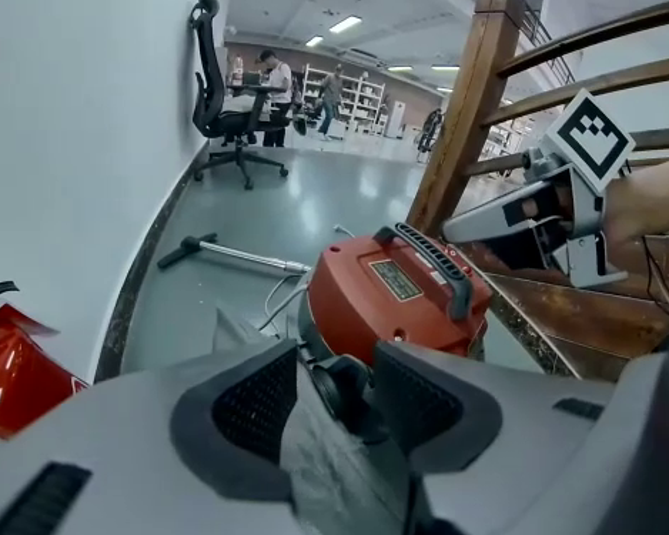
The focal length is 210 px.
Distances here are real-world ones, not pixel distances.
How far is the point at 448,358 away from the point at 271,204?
124.9 cm

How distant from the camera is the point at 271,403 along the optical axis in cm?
8.0

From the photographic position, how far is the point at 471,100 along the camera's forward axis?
602mm

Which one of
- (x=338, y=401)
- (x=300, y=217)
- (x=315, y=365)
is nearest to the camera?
(x=338, y=401)

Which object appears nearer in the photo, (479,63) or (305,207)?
(479,63)

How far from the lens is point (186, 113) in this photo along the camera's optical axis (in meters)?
0.988

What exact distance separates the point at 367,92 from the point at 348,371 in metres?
6.285

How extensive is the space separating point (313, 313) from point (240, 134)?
60.62 inches

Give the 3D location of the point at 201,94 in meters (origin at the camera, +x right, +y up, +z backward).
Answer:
(-0.809, 1.013, -0.920)

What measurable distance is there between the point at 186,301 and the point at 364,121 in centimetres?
581.9

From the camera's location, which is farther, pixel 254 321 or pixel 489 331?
pixel 489 331

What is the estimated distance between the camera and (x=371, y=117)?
186.33 inches

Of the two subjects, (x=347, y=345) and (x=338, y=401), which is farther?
(x=347, y=345)

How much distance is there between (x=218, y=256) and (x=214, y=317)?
281mm

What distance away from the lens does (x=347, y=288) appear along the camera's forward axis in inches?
8.05

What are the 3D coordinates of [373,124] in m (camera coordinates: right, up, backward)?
(1.014, 3.691, -4.804)

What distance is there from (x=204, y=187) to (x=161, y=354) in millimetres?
1105

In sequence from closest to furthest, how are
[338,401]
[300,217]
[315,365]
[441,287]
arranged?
1. [338,401]
2. [315,365]
3. [441,287]
4. [300,217]

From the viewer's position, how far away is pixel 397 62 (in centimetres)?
407.7

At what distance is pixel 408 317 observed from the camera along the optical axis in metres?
0.195

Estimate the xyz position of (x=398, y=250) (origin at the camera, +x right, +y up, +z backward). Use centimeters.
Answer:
(8.7, 2.2, -28.3)

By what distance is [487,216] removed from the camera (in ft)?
0.506

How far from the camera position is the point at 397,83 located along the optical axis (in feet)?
14.134
